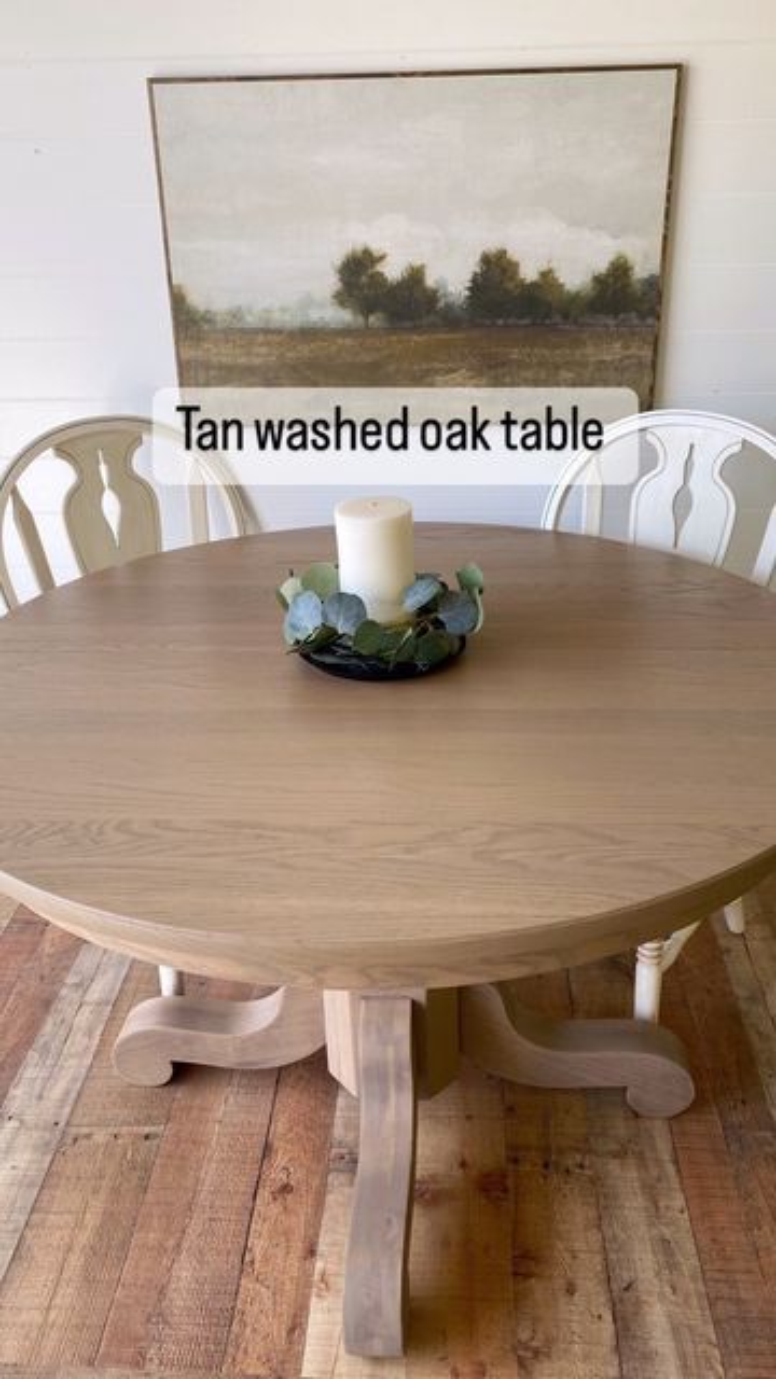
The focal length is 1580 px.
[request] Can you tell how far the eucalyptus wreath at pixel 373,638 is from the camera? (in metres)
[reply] Somewhere near 1.89 m.
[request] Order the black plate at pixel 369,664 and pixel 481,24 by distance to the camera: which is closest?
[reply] The nearer one is the black plate at pixel 369,664.
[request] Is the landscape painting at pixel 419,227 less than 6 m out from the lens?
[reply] Yes.
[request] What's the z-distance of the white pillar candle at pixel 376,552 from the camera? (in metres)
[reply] 1.91 m from the camera.
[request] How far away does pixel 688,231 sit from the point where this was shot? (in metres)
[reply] Somewhere near 2.65 m.
